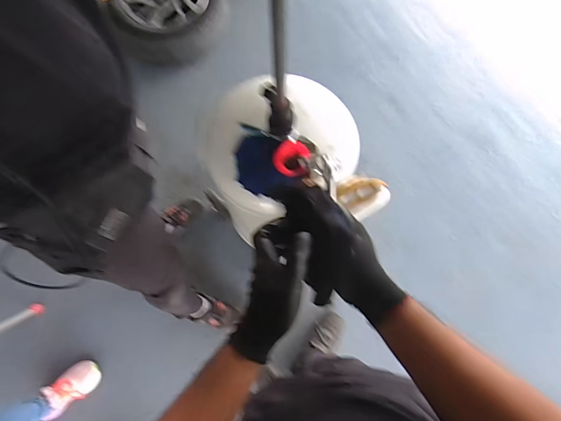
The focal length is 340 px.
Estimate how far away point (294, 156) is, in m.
0.722
